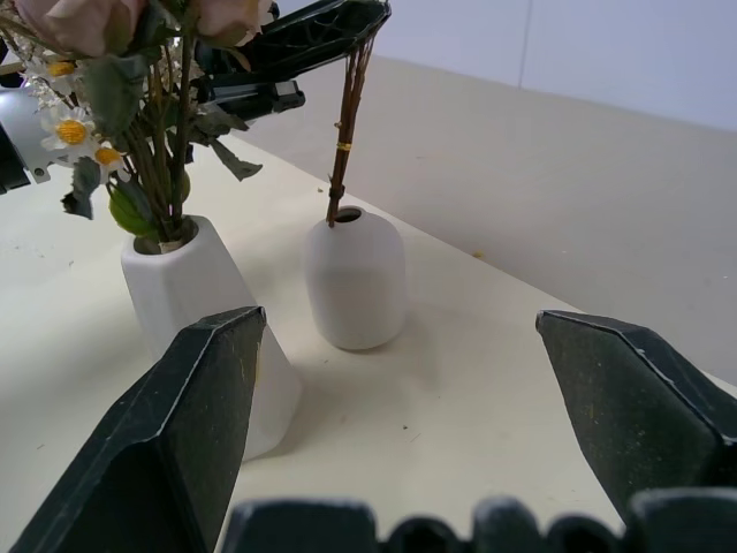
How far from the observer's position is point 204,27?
174mm

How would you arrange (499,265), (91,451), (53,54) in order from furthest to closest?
1. (499,265)
2. (53,54)
3. (91,451)

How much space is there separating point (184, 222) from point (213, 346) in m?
0.165

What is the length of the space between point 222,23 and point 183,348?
0.152 meters

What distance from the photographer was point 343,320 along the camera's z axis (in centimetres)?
30.8

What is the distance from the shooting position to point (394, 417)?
0.291 metres

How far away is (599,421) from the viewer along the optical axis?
79 millimetres

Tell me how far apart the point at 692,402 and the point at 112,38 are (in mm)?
188

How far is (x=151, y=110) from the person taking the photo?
0.192 meters

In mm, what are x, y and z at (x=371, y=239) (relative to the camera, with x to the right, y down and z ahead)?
(5, -24, 289)

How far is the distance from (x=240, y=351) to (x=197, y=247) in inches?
5.51

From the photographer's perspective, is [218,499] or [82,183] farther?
[82,183]

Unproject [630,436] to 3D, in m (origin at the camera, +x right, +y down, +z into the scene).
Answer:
(0.042, 0.025, 0.071)

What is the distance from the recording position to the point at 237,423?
0.084m

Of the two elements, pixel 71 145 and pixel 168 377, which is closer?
pixel 168 377

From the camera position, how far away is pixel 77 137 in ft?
0.553

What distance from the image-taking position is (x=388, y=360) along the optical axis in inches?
12.79
